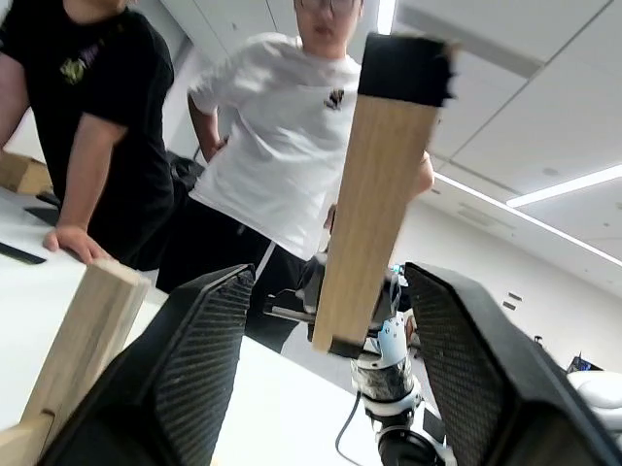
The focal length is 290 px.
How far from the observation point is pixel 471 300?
0.217 ft

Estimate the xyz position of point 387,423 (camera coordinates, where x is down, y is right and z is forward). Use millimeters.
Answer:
(205, 79, 353)

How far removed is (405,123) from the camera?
82mm

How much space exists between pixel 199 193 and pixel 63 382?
0.726 meters

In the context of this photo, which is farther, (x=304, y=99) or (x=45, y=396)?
(x=304, y=99)

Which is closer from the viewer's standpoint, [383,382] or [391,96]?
[391,96]

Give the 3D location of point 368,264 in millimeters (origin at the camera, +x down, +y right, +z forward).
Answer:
(5, 18, 110)

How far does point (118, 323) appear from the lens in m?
0.191

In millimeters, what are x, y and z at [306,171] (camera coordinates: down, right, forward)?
(-228, -41, 835)

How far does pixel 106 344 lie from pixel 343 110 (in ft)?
2.676

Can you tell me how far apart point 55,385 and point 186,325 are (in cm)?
18.9

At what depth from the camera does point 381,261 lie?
108 mm

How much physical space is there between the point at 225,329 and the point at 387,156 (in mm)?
68

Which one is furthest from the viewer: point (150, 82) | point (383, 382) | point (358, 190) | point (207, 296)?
point (150, 82)

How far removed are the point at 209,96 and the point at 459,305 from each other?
100.8 centimetres

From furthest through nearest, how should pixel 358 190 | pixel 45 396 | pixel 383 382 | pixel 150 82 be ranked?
pixel 150 82
pixel 383 382
pixel 45 396
pixel 358 190

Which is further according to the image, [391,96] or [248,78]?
[248,78]

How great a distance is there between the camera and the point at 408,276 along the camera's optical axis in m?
0.106

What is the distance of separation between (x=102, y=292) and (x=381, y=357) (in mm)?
265

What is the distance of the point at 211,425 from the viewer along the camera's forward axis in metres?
0.072

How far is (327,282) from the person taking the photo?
0.123 m

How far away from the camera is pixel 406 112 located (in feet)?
0.265

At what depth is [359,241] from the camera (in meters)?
0.105
